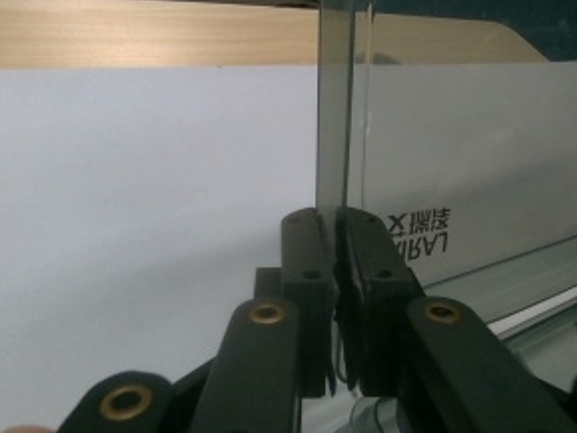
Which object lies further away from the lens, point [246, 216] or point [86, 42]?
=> point [86, 42]
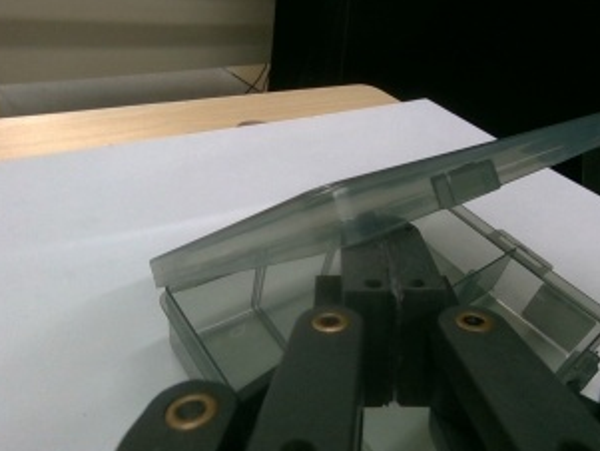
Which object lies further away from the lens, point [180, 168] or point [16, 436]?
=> point [180, 168]
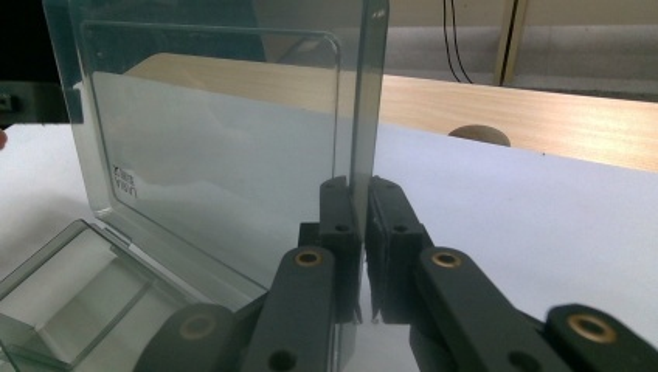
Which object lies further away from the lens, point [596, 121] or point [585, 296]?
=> point [596, 121]
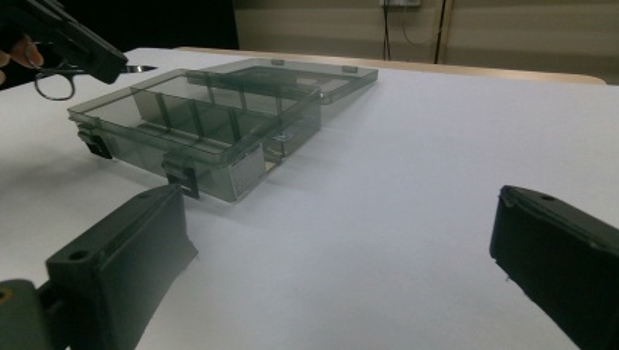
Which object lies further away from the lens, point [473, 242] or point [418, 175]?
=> point [418, 175]
